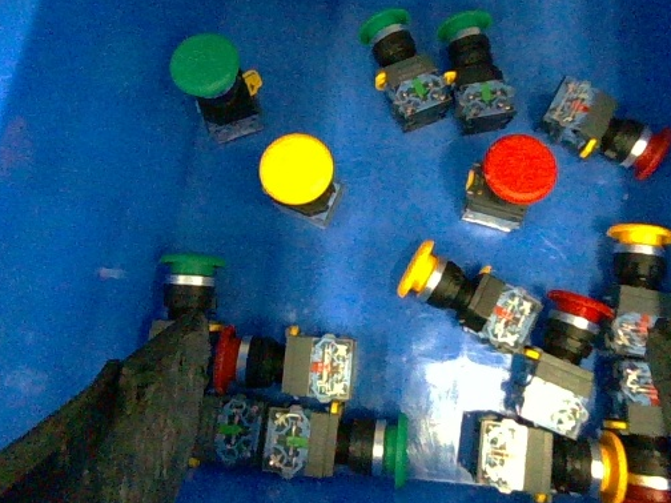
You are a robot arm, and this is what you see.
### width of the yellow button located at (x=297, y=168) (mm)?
Around 39 millimetres

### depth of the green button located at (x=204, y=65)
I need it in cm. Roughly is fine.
Around 29 centimetres

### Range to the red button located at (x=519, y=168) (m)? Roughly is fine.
Around 0.27 metres

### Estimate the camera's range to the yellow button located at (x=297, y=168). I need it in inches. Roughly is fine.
Around 11 inches

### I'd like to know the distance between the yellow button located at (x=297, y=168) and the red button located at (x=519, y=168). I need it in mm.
Around 114 millimetres

